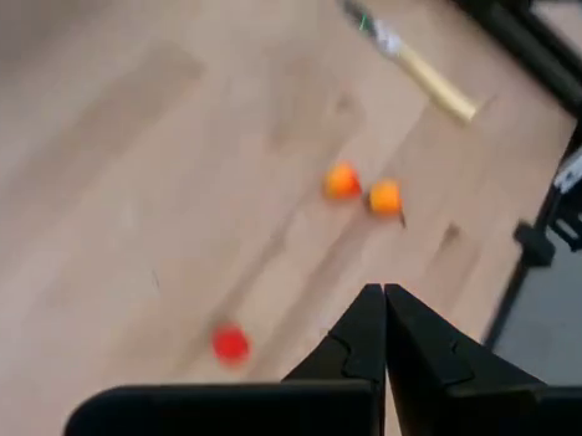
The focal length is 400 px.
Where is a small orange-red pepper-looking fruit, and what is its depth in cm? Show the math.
Position in the image: (343, 188)
Opposite edges: (343, 163), (343, 198)
Size in the image = 198 - 163 = 35 px
Actual size ≈ 3.2 cm
Depth = focal length * actual size / size in the image = 400 * 3.2 / 35 = 36.6 cm
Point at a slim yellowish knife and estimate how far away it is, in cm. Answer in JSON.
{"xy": [437, 86], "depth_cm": 44.9}
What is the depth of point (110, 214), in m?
0.314
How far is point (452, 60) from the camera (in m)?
0.476
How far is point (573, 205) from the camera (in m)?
0.617
